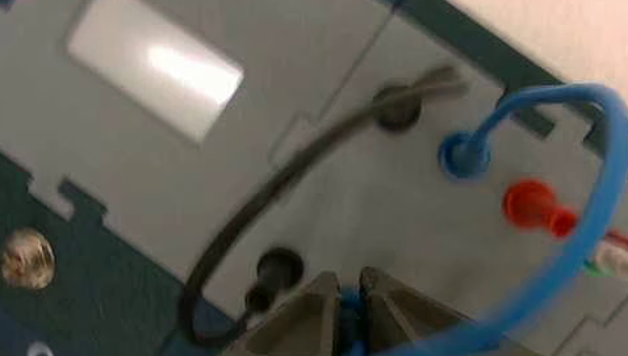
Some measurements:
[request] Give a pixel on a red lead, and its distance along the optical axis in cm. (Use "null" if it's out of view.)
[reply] [535, 208], 15 cm
